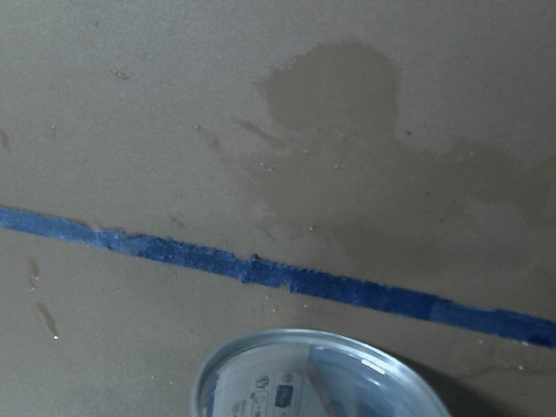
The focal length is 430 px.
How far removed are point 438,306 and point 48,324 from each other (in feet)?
0.548

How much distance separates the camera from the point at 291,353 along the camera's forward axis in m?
0.159

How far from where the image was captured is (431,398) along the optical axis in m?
0.149

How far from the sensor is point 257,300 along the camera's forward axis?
166mm

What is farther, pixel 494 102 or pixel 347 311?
pixel 347 311

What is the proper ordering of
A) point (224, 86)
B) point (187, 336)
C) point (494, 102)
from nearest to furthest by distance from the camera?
point (494, 102)
point (224, 86)
point (187, 336)

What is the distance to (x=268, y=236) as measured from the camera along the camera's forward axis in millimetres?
160

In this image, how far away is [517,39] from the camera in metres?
0.128

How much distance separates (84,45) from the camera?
6.44 inches

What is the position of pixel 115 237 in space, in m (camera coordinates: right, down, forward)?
(-0.067, 0.012, 0.177)

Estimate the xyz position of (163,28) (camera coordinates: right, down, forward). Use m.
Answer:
(-0.041, -0.065, 0.155)

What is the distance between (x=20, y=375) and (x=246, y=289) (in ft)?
0.425

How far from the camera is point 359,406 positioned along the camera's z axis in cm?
15.6

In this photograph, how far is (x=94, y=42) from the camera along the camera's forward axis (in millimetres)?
162

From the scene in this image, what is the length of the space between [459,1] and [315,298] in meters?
0.108

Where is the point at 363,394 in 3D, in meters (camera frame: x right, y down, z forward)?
(0.031, 0.066, 0.155)

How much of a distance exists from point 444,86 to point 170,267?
0.119 meters

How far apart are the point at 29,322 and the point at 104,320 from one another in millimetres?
42

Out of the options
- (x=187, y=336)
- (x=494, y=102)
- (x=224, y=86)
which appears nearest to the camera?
(x=494, y=102)

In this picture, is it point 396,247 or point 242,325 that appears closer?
point 396,247

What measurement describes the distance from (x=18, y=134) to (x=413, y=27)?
159mm

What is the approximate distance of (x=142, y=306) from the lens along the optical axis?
0.181 m
